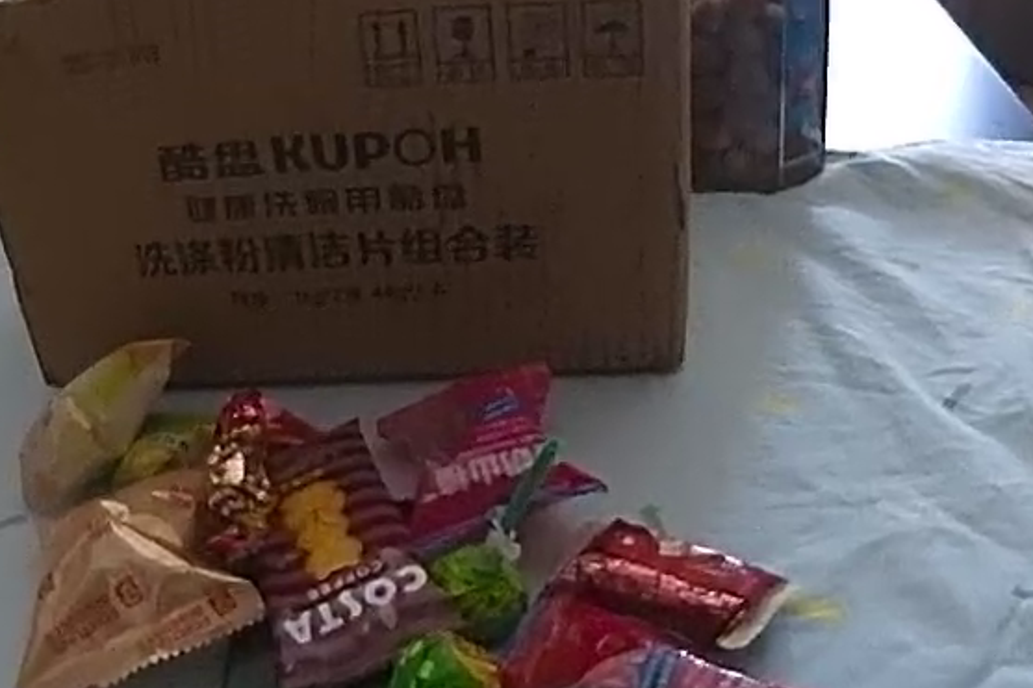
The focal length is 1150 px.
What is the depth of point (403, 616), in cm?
26.9
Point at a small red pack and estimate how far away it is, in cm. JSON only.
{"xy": [674, 581], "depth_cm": 27.7}
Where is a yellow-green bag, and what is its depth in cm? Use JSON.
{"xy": [97, 416], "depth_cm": 32.8}
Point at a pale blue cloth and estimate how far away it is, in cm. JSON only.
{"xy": [974, 510], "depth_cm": 31.2}
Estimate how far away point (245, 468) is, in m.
0.295
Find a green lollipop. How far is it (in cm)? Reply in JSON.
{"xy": [442, 687], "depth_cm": 24.6}
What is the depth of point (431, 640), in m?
0.253
